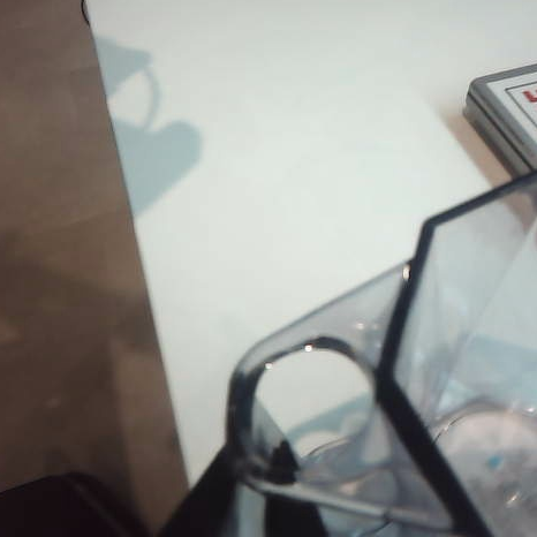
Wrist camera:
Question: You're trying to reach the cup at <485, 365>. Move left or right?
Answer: right

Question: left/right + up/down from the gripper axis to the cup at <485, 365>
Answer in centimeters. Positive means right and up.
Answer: 7.1, -4.9

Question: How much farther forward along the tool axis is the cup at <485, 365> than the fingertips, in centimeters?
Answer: 7.9

